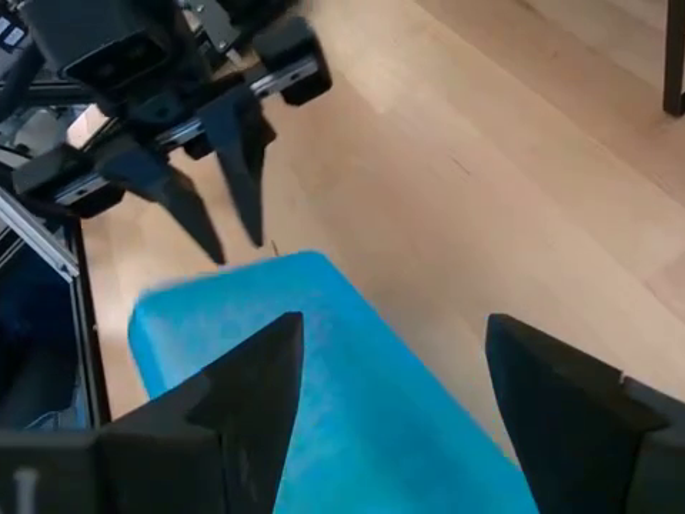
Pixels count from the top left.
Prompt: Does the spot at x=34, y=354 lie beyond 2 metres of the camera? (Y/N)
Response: N.

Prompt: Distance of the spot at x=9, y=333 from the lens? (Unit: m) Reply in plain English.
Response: The spot at x=9, y=333 sits about 0.991 metres away.

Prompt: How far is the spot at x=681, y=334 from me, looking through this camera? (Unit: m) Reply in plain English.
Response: Depth: 0.237 metres.

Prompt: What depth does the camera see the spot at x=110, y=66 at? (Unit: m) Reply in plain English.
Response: Roughly 0.216 metres from the viewpoint.

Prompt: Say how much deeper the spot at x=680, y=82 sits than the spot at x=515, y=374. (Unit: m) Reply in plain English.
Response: 0.177 metres, approximately.

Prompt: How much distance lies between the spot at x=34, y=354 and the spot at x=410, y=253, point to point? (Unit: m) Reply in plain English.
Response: Roughly 1.022 metres.

